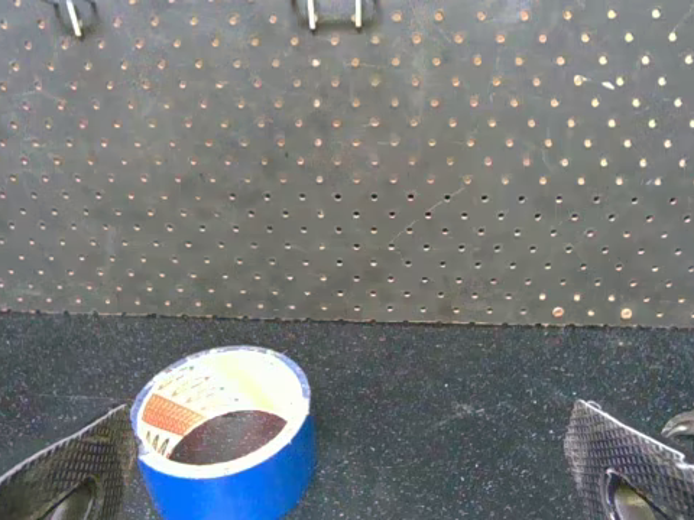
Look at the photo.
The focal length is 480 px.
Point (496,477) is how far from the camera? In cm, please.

About 25.7 cm from the camera.

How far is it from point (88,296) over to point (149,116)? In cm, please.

16.7 cm

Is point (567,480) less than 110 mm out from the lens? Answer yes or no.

No.

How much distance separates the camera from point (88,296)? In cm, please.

I'd estimate 39.6 cm.

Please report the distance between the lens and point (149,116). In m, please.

That's 0.330 m.

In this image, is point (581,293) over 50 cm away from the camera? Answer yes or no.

No.

